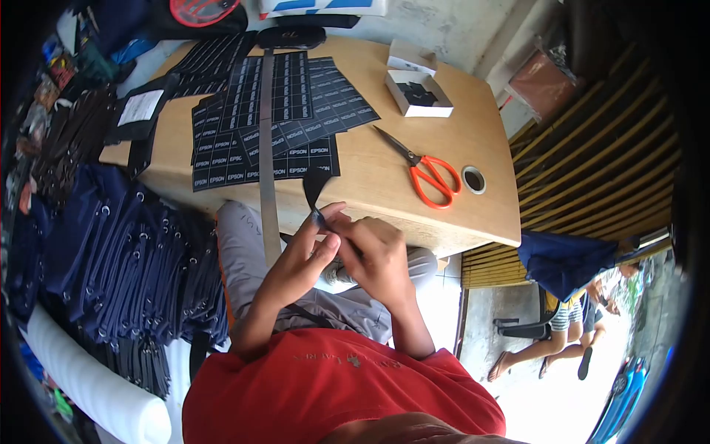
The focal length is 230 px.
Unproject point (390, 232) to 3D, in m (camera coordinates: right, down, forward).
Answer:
(0.054, 0.010, 0.251)

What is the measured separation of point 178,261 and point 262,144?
569 mm

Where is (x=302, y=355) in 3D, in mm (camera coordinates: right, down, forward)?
(-53, 177, 265)

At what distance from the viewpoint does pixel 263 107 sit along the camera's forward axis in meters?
0.428

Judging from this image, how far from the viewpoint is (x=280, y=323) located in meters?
0.458

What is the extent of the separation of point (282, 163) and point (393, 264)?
0.278m

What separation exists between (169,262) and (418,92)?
928 mm

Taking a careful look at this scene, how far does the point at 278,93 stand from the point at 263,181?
0.769 feet

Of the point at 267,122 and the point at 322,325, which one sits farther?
the point at 322,325

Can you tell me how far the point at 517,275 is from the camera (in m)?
0.699

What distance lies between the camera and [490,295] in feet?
3.688

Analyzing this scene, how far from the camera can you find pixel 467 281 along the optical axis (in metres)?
1.069

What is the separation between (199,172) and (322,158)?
0.823 ft

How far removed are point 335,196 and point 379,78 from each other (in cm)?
34.5

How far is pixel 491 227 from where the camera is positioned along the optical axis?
1.315 ft

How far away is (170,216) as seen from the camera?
25.59 inches

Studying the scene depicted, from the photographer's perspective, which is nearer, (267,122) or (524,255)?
(267,122)

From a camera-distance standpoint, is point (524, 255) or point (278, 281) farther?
point (524, 255)

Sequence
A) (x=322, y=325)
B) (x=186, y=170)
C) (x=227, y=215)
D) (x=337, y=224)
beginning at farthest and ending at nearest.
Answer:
(x=227, y=215)
(x=322, y=325)
(x=186, y=170)
(x=337, y=224)

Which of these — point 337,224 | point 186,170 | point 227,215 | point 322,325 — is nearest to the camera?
point 337,224

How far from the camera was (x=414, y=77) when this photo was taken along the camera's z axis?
0.478m

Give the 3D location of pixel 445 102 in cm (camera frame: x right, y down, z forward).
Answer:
(26.9, -31.4, 48.4)

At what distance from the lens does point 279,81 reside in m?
0.458
